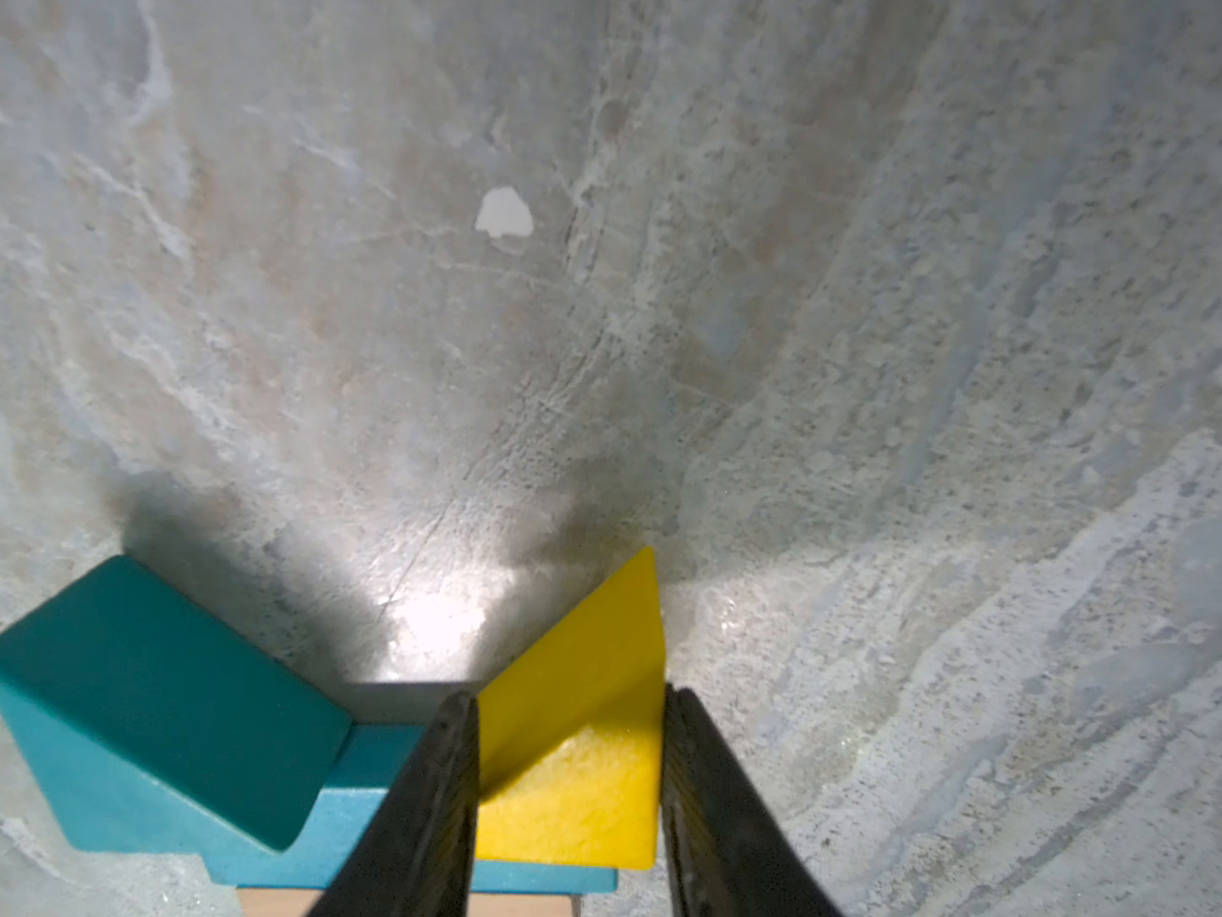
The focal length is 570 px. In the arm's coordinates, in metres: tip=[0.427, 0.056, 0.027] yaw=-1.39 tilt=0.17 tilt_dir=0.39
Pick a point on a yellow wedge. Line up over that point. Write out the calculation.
Yellow wedge: at (576, 732)
Spot straight below the gripper: (559, 769)
Error right in the image: about 0.002 m
Error up in the image: about 0.013 m
Image right, in the arm's axes = (cos(yaw), sin(yaw)) = (cos(-1.39), sin(-1.39)) = (0.180, -0.984)
Image up, in the arm's axes = (-sin(yaw), cos(yaw)) = (0.984, 0.180)
Move = error right * image right + error up * image up = 0.002 * (0.180, -0.984) + 0.013 * (0.984, 0.180) = (0.013, 0.000) m
New position = tip + move = (0.427, 0.056) + (0.013, 0.000) = (0.440, 0.056) m
Length of the move = sqrt(0.013^2 + 0.000^2) = 0.013 m
Lined up already (within 0.02 m)? 0.013 < 0.02, so yes
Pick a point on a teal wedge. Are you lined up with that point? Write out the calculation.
Teal wedge: at (150, 679)
Spot straight below the gripper: (559, 769)
Error right in the image: about -0.069 m
Error up in the image: about 0.012 m
Image right, in the arm's axes = (cos(yaw), sin(yaw)) = (cos(-1.39), sin(-1.39)) = (0.180, -0.984)
Image up, in the arm's axes = (-sin(yaw), cos(yaw)) = (0.984, 0.180)
Move = error right * image right + error up * image up = -0.069 * (0.180, -0.984) + 0.012 * (0.984, 0.180) = (-0.001, 0.070) m
New position = tip + move = (0.427, 0.056) + (-0.001, 0.070) = (0.426, 0.126) m
Length of the move = sqrt((-0.001)^2 + 0.070^2) = 0.070 m
Lined up (within 0.02 m)? 0.070 >= 0.02, so no
